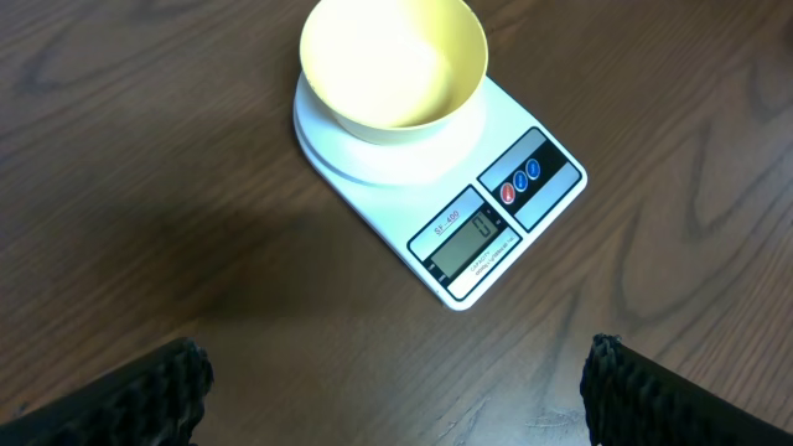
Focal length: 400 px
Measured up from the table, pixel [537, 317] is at 0.0 inches.
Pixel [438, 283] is 0.7 inches above the table.
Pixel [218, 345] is 0.0 inches above the table.
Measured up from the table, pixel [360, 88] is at 1.7 inches.
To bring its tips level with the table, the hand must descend 7.5 inches.
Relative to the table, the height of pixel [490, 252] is 0.6 inches.
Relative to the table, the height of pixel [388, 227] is 0.9 inches.
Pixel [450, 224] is 0.8 inches above the table.
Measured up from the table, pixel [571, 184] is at 0.6 inches.
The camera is 11.5 inches above the table.
